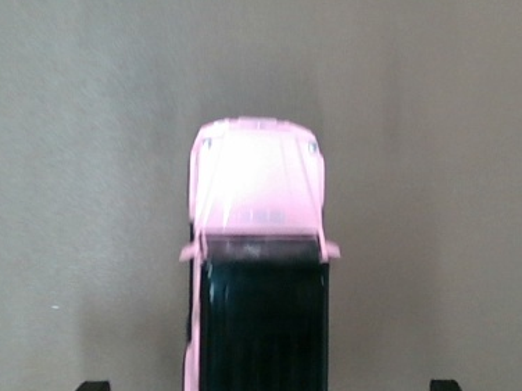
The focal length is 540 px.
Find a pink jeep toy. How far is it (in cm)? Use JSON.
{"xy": [260, 253], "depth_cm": 15.9}
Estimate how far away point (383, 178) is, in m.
0.242
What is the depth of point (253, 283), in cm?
15.7
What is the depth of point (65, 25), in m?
0.218
